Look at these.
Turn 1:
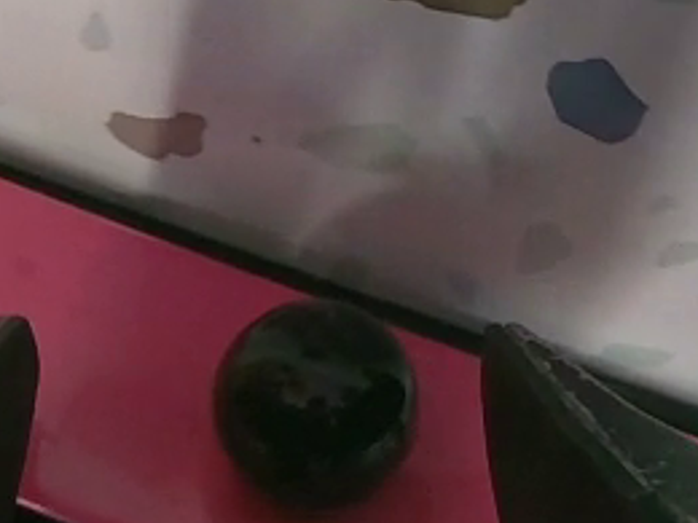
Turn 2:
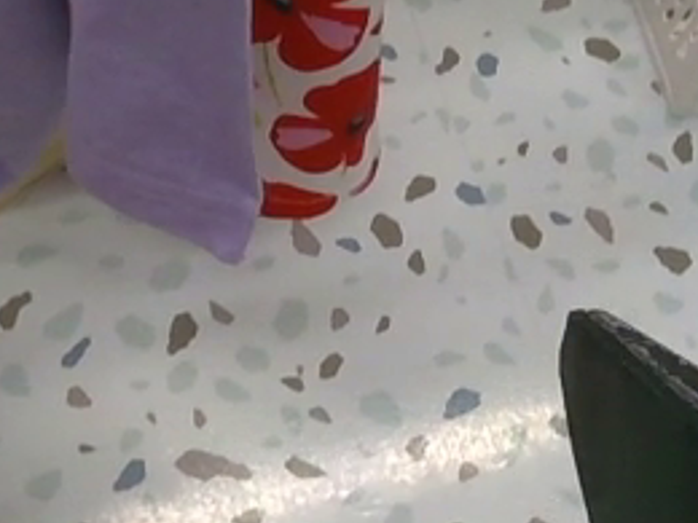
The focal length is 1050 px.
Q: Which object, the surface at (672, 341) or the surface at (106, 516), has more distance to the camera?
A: The surface at (672, 341)
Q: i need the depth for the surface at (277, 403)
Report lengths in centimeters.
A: 46.1 cm
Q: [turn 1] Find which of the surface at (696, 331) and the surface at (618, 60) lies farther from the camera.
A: The surface at (696, 331)
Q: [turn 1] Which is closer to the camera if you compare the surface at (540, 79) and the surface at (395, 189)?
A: The surface at (540, 79)
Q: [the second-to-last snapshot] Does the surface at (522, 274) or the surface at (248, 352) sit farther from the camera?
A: The surface at (522, 274)
